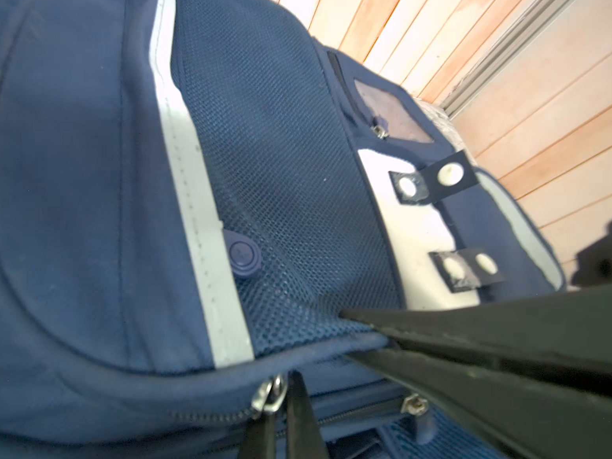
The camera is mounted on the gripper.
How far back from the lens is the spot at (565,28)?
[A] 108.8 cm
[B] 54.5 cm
B

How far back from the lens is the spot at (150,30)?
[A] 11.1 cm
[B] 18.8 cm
A

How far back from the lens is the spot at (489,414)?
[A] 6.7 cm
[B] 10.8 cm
A

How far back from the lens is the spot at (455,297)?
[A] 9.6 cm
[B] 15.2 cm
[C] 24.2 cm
B

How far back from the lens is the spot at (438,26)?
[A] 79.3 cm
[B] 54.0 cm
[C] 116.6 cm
B

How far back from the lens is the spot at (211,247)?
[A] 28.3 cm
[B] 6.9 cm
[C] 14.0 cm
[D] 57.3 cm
B

